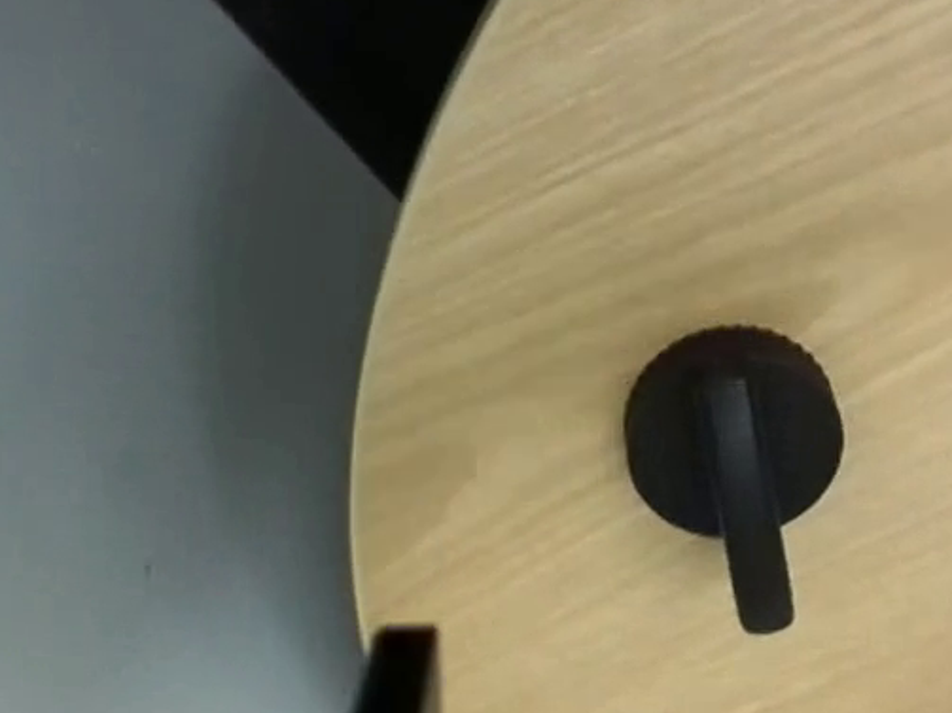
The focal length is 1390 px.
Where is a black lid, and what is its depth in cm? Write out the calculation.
Location: (680, 445)
Edge pixels: (675, 526), (836, 399)
Span in the image = sqrt((836 - 675)^2 + (526 - 399)^2) = 205 px
Actual span: about 6.5 cm
Depth = focal length * actual span / span in the image = 1390 * 6.5 / 205 = 44.1 cm
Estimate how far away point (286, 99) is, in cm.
101.4
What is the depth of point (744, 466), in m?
0.40
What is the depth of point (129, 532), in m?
0.57
